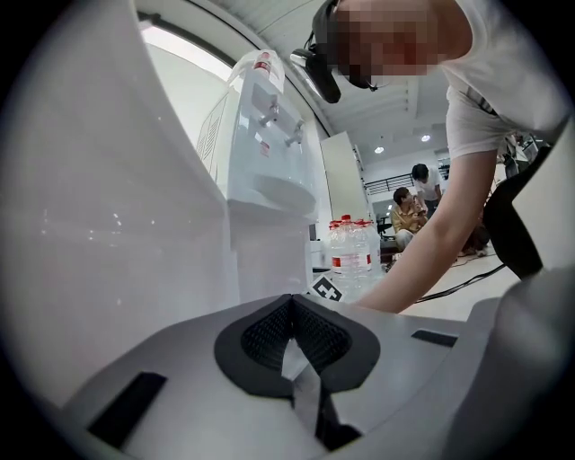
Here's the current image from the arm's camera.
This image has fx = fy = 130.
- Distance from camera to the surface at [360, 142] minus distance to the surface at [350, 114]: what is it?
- 0.588m
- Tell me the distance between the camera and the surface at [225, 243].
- 0.170m
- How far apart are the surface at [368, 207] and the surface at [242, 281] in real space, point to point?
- 1.704m
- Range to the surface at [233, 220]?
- 0.199m
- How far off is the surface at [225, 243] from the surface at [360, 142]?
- 3.802m
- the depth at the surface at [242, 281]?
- 0.374m
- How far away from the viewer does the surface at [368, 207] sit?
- 1.558m
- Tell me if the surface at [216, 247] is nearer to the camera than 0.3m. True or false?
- true
